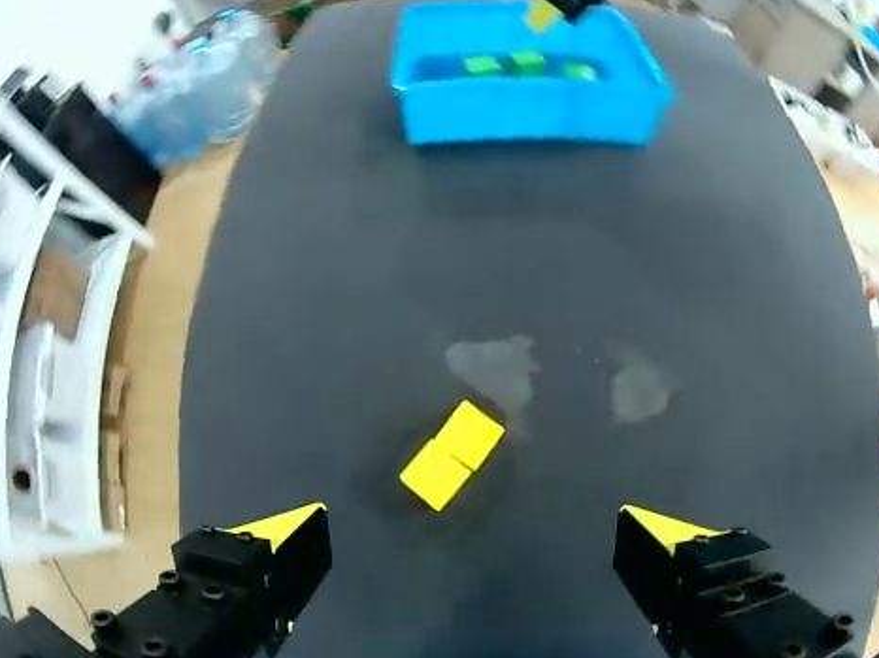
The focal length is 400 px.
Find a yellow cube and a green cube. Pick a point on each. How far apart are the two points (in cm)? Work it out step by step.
Yellow cube: at (434, 476), depth ≈ 22.1 cm
Green cube: at (476, 65), depth ≈ 29.6 cm
Offset across the image ≈ 34.8 cm
Depth offset = 29.6 - 22.1 = 7.5 cm
Total distance = √(offset across the image² + depth offset²) = √(34.8² + 7.5²) = 35.6 cm
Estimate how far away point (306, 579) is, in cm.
8.9
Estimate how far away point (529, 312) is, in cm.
27.5
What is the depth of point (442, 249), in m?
0.287
